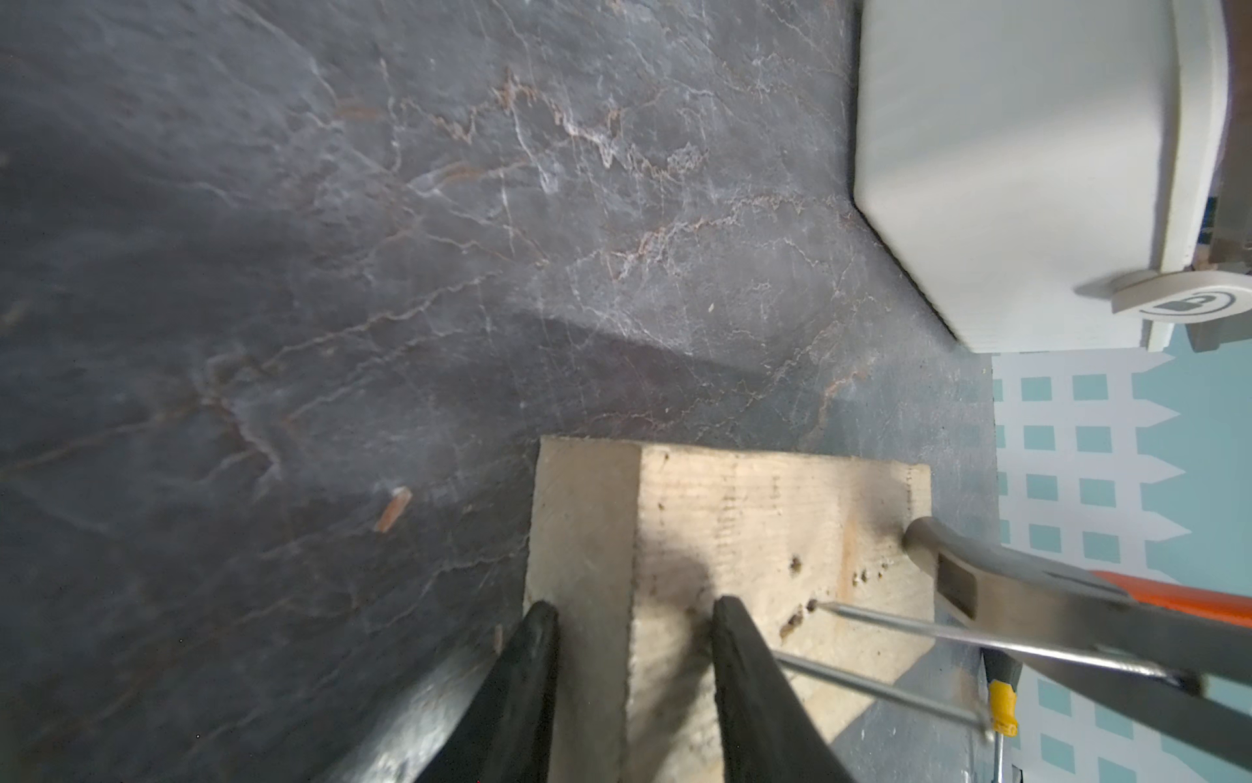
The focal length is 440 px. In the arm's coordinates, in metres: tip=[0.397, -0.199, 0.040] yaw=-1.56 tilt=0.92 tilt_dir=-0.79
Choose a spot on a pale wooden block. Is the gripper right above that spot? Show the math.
Pale wooden block: at (662, 528)
Where the gripper would land: (632, 627)
Error right in the picture ≈ -0.003 m
Error up in the picture ≈ 0.022 m
Picture right, in the arm's axes = (cos(yaw), sin(yaw)) = (cos(-1.56), sin(-1.56)) = (0.011, -1.000)
Picture up, in the arm's axes = (-sin(yaw), cos(yaw)) = (1.000, 0.011)
Move = error right × picture right + error up × picture up = -0.003 × (0.011, -1.000) + 0.022 × (1.000, 0.011) = (0.022, 0.003) m
Target = tip + move = (0.397, -0.199) + (0.022, 0.003) = (0.419, -0.196) m
Distance to move = √(0.022² + 0.003²) = 0.022 m
Lined up (within 0.02 m)? 0.022 ≥ 0.02, so no
